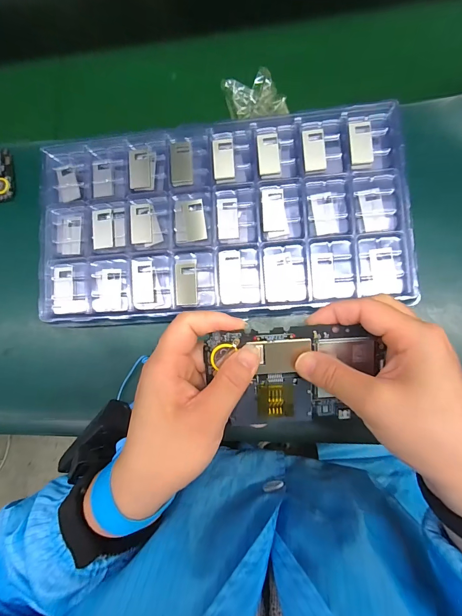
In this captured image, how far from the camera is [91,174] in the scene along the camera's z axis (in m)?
0.360

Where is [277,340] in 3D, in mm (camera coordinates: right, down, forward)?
(32, 22, 214)

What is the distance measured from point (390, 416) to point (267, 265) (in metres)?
0.194

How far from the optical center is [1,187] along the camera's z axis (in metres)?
0.398

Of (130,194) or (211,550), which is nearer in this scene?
(211,550)

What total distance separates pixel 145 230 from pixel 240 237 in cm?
10.3

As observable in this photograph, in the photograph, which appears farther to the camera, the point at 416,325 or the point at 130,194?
the point at 130,194

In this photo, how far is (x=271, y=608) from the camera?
0.183 metres

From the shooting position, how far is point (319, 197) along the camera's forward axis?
1.075 feet

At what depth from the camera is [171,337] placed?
0.649ft

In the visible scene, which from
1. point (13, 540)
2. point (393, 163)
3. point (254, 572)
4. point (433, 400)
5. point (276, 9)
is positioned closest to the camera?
point (433, 400)

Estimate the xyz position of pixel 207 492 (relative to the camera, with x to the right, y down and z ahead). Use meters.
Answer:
(-0.020, 0.158, 0.272)

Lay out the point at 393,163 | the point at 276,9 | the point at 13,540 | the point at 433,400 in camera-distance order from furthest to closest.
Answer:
1. the point at 276,9
2. the point at 393,163
3. the point at 13,540
4. the point at 433,400

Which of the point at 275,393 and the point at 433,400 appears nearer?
the point at 433,400

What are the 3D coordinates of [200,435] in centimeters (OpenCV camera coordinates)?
(-1.7, 7.3, 18.2)

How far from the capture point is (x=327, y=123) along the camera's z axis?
0.330m

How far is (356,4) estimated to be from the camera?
543mm

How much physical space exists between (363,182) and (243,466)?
31.6cm

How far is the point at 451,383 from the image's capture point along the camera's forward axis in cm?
16.5

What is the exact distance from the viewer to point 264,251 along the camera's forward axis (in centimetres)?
32.6

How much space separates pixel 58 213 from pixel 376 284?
35.5cm

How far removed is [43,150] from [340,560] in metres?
0.464

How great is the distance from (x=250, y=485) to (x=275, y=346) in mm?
162
